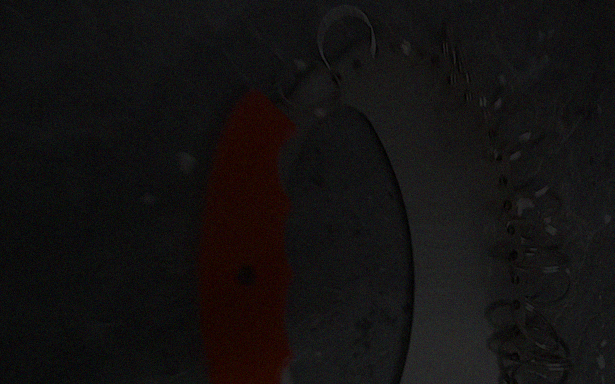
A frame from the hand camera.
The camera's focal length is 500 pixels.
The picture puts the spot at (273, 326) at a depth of 167 millimeters.
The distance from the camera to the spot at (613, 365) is 189 millimeters.
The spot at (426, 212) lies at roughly 183 millimeters from the camera.
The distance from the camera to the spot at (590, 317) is 190 millimeters.
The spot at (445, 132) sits 190 millimeters from the camera.
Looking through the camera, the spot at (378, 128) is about 185 millimeters away.
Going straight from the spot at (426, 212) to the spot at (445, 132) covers 31 millimeters.
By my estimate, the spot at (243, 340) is 164 millimeters from the camera.
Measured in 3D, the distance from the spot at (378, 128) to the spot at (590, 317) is 117 millimeters.
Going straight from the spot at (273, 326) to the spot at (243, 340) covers 10 millimeters.
